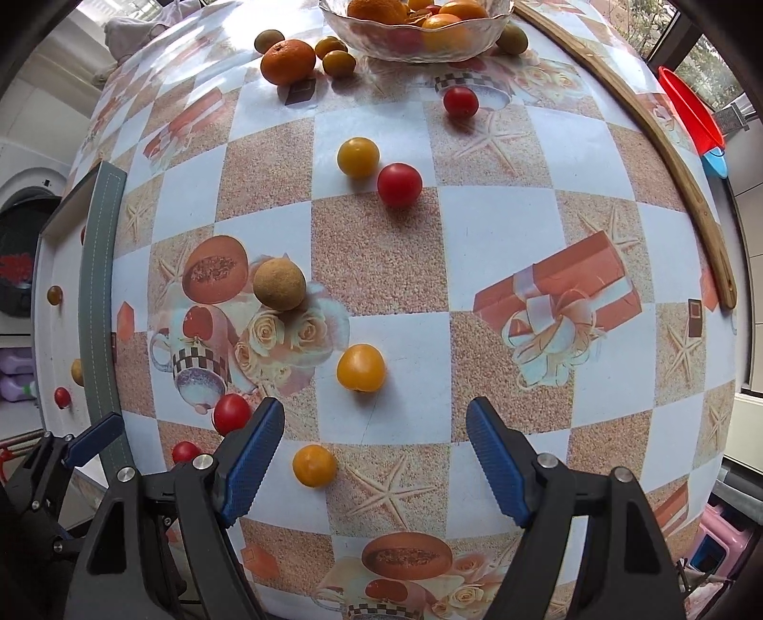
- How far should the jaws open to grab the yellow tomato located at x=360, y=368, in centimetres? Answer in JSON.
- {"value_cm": 2.2}
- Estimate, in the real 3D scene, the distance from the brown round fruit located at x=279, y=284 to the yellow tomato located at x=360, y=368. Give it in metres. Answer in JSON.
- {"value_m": 0.051}
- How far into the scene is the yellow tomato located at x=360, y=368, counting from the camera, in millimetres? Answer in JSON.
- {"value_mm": 122}
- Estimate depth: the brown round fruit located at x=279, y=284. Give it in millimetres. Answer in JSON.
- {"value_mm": 124}
